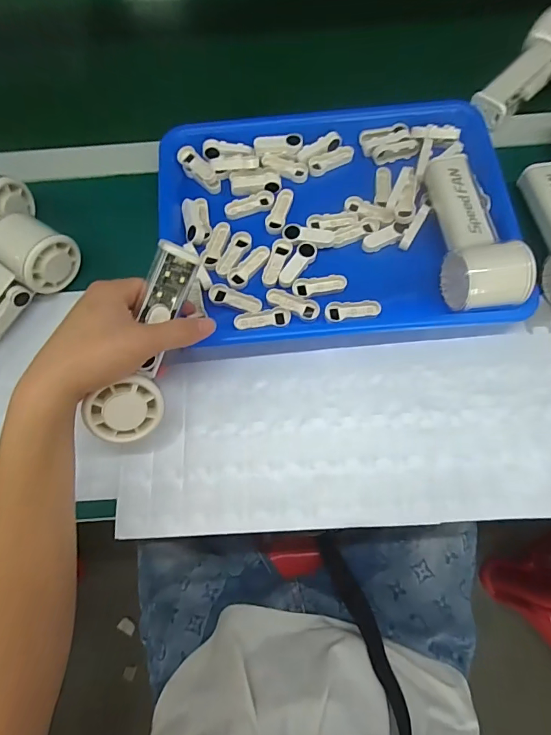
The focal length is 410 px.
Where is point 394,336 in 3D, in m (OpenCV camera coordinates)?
(0.110, -0.028, 0.379)

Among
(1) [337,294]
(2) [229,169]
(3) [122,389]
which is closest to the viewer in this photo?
(3) [122,389]

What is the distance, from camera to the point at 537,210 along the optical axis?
39.5cm

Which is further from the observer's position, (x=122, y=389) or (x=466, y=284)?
(x=466, y=284)

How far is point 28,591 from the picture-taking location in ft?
0.853

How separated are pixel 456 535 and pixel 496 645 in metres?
0.810

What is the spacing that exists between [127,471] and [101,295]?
153 mm

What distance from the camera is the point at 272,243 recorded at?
399 mm

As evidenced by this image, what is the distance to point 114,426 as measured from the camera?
309 mm

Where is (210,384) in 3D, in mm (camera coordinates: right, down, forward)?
(-58, 15, 372)

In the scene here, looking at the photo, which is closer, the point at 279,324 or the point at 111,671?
the point at 279,324

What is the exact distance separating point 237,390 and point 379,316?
0.146 meters

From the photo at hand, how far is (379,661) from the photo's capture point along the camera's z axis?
1.375 feet

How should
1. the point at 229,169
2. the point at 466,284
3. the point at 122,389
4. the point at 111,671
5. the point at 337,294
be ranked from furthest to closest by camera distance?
the point at 111,671
the point at 229,169
the point at 337,294
the point at 466,284
the point at 122,389

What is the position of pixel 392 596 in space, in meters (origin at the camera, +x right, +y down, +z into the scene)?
(0.135, 0.263, 0.479)

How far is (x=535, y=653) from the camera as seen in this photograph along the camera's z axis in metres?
0.989

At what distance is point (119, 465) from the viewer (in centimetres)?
35.6

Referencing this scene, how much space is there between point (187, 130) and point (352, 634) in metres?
0.555

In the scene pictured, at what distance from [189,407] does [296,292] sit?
143 millimetres

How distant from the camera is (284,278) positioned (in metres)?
0.383

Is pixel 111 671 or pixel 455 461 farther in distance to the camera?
pixel 111 671

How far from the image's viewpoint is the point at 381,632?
0.452 meters

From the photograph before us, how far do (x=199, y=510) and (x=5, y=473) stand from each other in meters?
0.148
